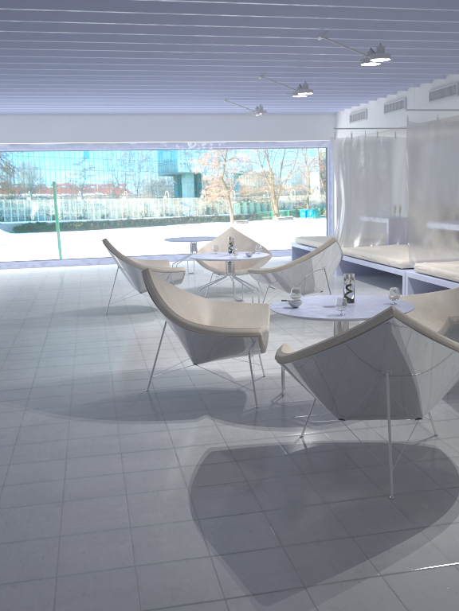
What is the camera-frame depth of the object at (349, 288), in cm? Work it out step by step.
Opposite edges: (349, 273), (349, 303)
Real size across the view ≈ 17.5 cm
Size in pixels = 303 - 273 = 30 px
Focal length ≈ 710 px
Depth = focal length · real size / size in pixels = 710 · 17.5 / 30 = 414.2 cm
